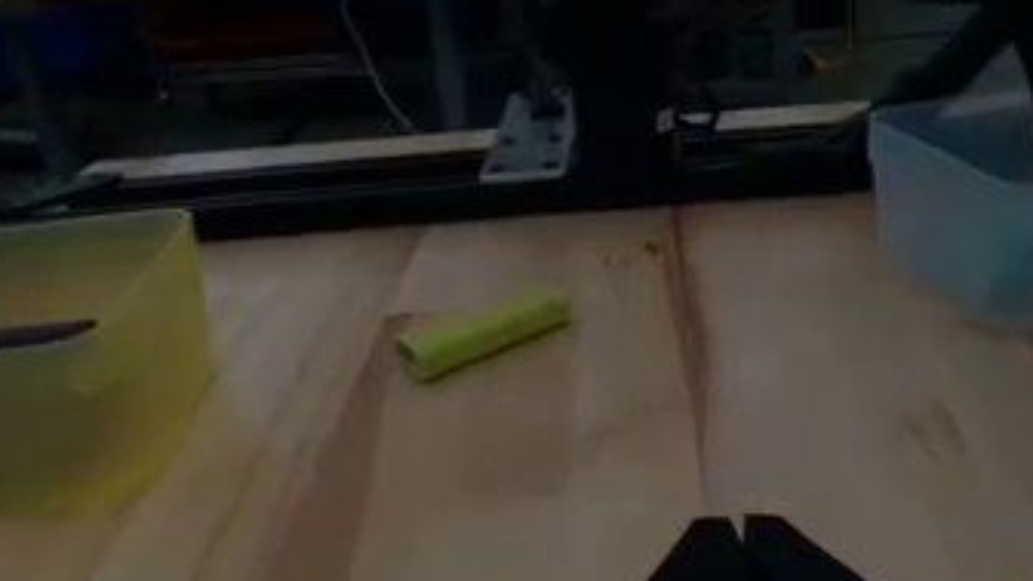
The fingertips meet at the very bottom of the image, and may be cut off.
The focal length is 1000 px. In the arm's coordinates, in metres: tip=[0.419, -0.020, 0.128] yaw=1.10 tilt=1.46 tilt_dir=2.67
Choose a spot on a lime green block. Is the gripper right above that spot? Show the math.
Lime green block: at (450, 339)
Where the gripper would land: below the image
Error right in the image ≈ -0.099 m
Error up in the image ≈ 0.290 m
Image right, in the arm's axes = (cos(yaw), sin(yaw)) = (cos(1.10), sin(1.10)) = (0.454, 0.891)
Image up, in the arm's axes = (-sin(yaw), cos(yaw)) = (-0.891, 0.454)
Move = error right × image right + error up × image up = -0.099 × (0.454, 0.891) + 0.290 × (-0.891, 0.454) = (-0.303, 0.043) m
Target = tip + move = (0.419, -0.020) + (-0.303, 0.043) = (0.116, 0.023) m
Distance to move = √((-0.303)² + 0.043²) = 0.306 m
Lined up (within 0.02 m)? 0.306 ≥ 0.02, so no
